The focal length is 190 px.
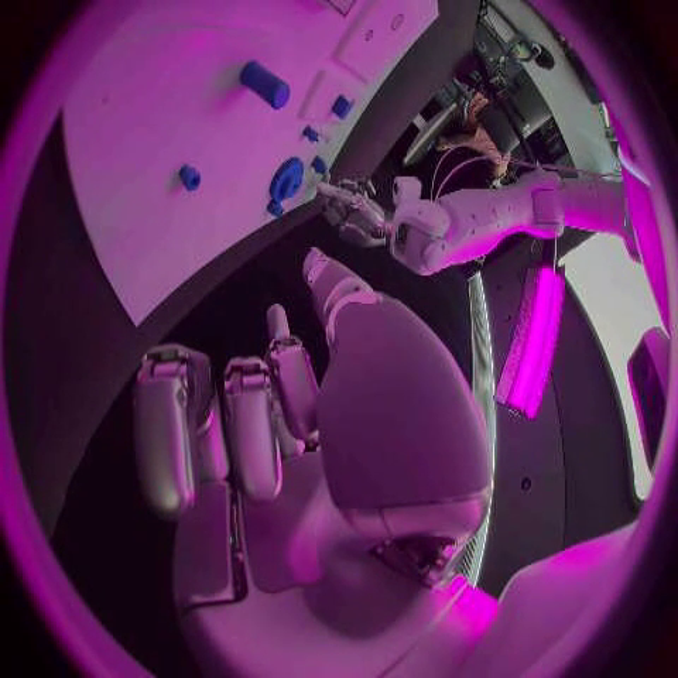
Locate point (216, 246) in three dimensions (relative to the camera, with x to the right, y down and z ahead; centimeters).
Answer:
(-15.6, -10.0, 21.7)

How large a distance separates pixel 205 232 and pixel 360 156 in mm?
427

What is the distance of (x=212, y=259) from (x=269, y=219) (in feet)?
0.37

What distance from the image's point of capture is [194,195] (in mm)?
124

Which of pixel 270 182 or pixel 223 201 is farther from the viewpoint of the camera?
pixel 270 182

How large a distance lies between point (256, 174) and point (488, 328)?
2.40 metres

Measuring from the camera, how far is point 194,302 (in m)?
0.26

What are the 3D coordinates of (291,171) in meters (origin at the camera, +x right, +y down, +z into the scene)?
(-0.057, -0.183, 0.219)

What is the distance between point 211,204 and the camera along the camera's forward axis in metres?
0.15

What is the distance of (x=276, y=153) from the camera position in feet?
0.59

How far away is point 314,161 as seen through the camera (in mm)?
262

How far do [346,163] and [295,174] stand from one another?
8.98 inches

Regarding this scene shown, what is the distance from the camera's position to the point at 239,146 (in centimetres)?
12.8

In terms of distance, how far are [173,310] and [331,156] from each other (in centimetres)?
33.9

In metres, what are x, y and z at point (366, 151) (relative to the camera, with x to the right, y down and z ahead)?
(0.089, -0.404, 0.416)

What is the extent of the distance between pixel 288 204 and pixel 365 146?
9.75 inches

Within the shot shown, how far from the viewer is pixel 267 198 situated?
0.24 meters

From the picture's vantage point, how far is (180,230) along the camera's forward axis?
13.7 centimetres

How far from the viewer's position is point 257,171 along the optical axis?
0.18 meters
